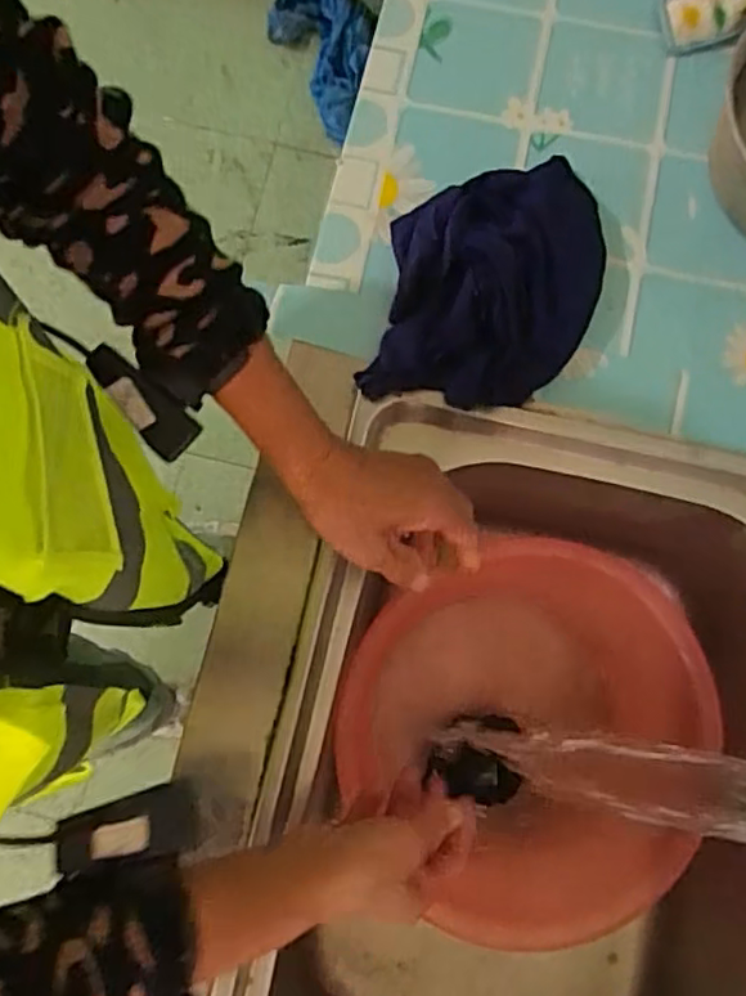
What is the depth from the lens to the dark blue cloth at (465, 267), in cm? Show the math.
Opposite edges: (486, 171), (486, 408)
Physical size across the line of sight ~ 16.7 cm
Size in the image = 408 - 171 = 237 px
Focal length ~ 780 px
Depth = focal length * physical size / size in the image = 780 * 16.7 / 237 = 55.0 cm
